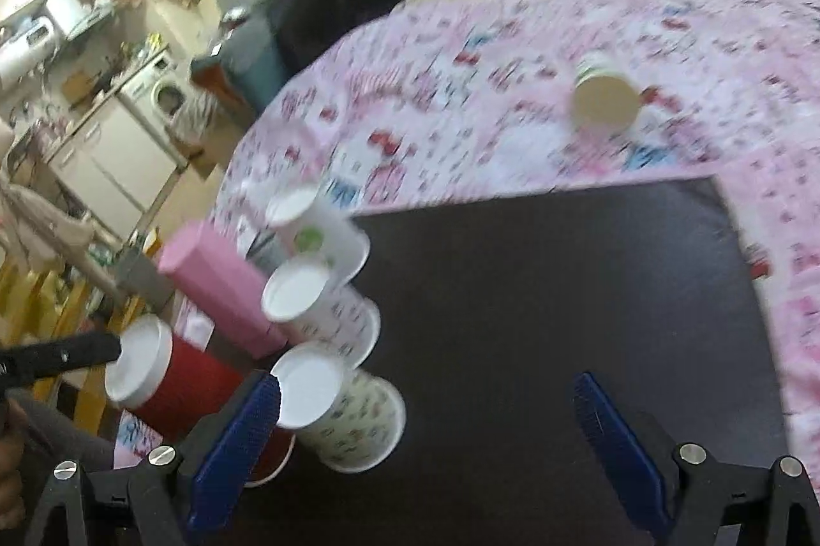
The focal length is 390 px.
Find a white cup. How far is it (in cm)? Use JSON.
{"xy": [302, 297], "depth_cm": 25.0}
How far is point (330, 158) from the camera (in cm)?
47.0
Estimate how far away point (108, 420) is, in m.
1.08
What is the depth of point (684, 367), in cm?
20.3
